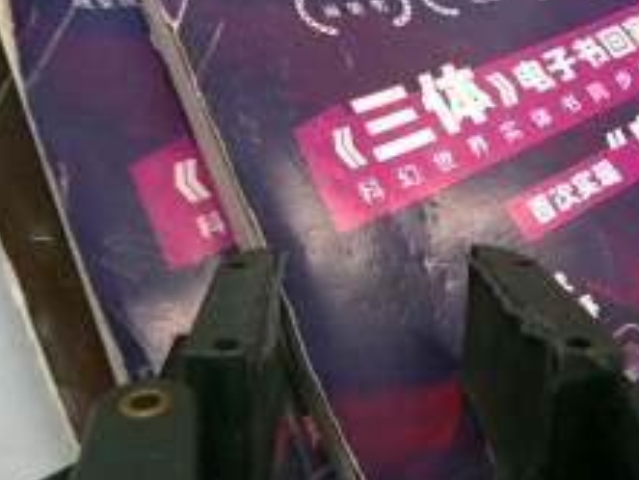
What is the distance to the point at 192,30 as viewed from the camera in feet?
0.385

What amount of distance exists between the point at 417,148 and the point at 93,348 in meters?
0.065

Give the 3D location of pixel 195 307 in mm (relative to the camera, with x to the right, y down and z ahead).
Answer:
(-18, 10, 93)

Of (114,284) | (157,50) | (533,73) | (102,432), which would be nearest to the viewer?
(102,432)

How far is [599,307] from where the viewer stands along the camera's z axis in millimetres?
105

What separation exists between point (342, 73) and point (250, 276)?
5.6cm

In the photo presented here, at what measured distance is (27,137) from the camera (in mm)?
105

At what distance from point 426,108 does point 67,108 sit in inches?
2.60

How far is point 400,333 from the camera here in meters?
0.095

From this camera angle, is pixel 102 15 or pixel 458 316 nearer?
pixel 458 316

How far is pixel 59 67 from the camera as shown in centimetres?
10.9

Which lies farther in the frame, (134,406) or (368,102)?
(368,102)

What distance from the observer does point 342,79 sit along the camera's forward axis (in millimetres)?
123

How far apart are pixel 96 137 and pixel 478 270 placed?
0.209ft

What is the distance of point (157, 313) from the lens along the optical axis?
3.59 inches

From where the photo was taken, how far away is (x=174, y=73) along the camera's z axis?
111mm

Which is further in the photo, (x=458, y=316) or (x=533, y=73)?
(x=533, y=73)

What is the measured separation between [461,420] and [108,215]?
0.062 metres

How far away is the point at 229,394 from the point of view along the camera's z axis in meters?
0.067

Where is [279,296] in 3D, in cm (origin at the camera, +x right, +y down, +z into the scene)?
(-0.5, 0.7, 8.1)

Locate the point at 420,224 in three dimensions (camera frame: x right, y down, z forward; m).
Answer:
(0.017, -0.003, 0.105)

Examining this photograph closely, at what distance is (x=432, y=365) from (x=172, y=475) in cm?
4.8

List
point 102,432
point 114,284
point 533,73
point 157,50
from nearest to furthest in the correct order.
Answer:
1. point 102,432
2. point 114,284
3. point 157,50
4. point 533,73
